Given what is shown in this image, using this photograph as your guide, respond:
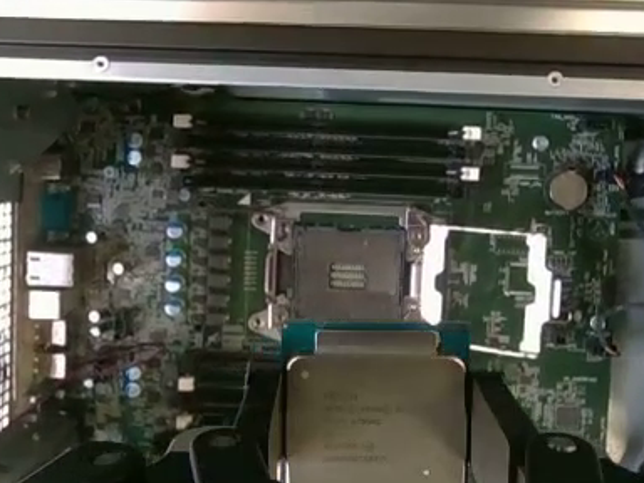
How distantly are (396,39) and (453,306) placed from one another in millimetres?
193

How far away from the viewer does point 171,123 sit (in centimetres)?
34.9

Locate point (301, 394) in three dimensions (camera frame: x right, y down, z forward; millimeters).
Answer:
(-5, 37, 162)

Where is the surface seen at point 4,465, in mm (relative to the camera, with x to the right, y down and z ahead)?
(-146, 103, 312)

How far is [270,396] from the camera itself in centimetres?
14.1

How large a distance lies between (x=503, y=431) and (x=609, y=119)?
0.874ft

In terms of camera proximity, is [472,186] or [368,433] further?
[472,186]

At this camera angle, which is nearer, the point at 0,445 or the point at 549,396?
the point at 0,445

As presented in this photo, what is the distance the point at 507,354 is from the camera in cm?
36.0

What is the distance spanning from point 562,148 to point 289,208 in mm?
148

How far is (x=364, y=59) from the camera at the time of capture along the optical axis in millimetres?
198

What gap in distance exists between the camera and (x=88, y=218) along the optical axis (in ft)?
1.168

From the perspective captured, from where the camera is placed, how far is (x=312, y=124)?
347 millimetres

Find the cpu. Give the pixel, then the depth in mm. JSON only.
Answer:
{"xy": [374, 433], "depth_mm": 162}

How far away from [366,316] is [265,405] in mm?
222

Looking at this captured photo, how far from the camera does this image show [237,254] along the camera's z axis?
0.357 meters

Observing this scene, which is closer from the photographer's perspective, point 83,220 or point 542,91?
point 542,91

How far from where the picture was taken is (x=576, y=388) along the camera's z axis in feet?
1.192
